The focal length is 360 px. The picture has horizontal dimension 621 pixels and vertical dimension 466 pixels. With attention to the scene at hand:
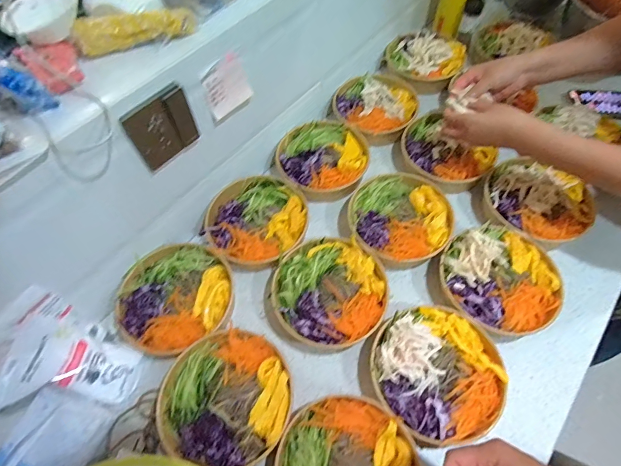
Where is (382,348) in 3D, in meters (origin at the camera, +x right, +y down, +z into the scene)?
(0.099, 0.159, 0.495)

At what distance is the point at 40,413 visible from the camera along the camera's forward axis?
0.445 meters

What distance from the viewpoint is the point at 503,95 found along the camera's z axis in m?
0.632

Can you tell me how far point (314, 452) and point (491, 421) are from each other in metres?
0.227

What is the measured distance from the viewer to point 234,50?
0.501 meters

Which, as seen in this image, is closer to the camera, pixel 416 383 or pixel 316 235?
pixel 416 383

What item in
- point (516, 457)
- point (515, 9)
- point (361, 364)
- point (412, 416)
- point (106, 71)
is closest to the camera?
point (516, 457)

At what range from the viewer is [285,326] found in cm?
52.6

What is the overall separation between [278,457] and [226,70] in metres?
0.513

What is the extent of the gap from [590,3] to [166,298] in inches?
42.58

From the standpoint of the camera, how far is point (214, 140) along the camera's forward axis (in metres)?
0.567

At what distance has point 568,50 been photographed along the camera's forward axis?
22.56 inches

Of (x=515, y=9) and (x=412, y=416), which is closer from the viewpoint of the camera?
(x=412, y=416)

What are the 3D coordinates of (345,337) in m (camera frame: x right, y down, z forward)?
(0.051, 0.150, 0.520)

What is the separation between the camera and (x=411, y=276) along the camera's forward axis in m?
0.601

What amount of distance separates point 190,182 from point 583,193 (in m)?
0.662

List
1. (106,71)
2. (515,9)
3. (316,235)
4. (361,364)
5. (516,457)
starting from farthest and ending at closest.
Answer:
1. (515,9)
2. (316,235)
3. (361,364)
4. (106,71)
5. (516,457)

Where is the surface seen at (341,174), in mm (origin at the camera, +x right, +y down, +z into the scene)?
(55, -106, 651)

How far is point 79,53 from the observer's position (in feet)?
1.382

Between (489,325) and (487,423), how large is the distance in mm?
132

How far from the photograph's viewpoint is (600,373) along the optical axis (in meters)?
1.291

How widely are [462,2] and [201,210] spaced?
74.3cm

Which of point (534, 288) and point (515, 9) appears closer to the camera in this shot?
point (534, 288)
